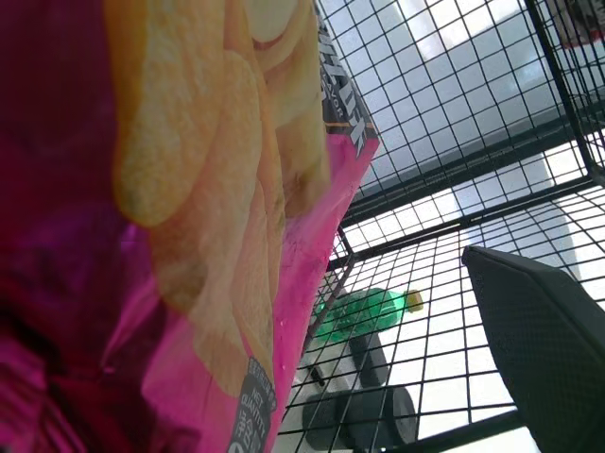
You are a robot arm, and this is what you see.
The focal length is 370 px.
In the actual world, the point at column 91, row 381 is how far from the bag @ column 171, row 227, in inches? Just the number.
1.2
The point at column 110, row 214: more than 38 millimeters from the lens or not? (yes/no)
yes
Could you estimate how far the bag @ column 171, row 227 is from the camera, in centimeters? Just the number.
5.6
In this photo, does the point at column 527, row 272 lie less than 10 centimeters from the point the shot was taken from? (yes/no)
yes
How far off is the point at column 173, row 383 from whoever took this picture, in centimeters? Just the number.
7.2
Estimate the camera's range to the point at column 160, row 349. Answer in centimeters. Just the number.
7.0
